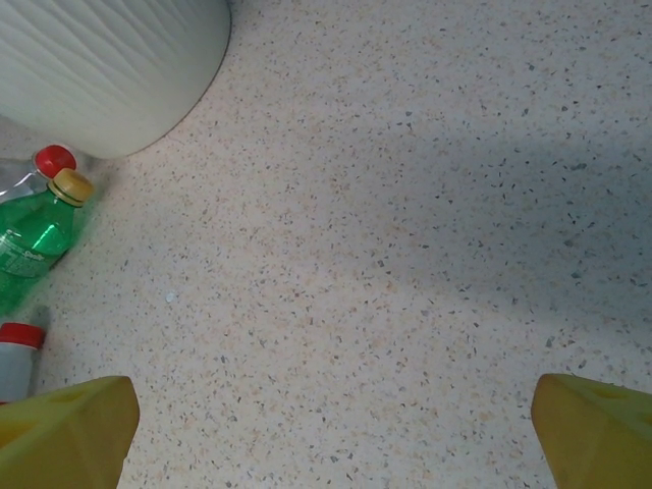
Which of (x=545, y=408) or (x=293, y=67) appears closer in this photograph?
(x=545, y=408)

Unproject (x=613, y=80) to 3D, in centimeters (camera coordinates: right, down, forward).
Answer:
(16.1, -9.4, 22.1)

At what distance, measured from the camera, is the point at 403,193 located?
252 millimetres

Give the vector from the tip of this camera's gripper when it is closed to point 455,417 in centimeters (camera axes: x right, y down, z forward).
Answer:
(6.4, 5.1, 10.8)

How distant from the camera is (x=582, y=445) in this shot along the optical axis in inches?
3.02

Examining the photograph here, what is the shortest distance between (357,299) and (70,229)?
27.9cm

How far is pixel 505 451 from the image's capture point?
188 mm

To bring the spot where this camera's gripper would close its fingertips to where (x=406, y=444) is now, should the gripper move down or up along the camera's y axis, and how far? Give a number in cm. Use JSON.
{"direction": "down", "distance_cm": 6.7}

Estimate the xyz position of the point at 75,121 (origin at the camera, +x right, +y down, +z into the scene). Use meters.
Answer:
(-0.206, -0.104, 0.323)

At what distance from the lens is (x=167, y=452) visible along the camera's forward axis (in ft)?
0.86

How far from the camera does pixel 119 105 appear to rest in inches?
12.62

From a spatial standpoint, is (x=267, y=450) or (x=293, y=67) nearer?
(x=267, y=450)

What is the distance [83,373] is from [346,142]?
0.900 feet

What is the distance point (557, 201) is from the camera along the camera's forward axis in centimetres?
21.4

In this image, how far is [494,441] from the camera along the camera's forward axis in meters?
0.19

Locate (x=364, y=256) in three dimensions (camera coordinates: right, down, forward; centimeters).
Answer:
(2.3, 0.5, 24.9)

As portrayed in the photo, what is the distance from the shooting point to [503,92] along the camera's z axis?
24.6cm

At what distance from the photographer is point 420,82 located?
27.3 cm

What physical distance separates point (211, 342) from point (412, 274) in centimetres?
14.5

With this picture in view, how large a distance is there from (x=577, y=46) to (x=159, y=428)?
0.36 meters

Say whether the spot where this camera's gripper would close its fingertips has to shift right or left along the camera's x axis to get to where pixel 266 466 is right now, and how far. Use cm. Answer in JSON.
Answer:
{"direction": "left", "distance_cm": 3.7}

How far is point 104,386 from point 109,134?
324 mm

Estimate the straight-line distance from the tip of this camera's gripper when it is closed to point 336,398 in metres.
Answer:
0.14

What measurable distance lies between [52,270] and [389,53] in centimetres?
35.7

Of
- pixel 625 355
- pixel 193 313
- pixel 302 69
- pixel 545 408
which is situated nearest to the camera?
pixel 545 408

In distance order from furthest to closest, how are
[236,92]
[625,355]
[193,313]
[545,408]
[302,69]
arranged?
1. [236,92]
2. [302,69]
3. [193,313]
4. [625,355]
5. [545,408]

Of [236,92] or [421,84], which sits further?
[236,92]
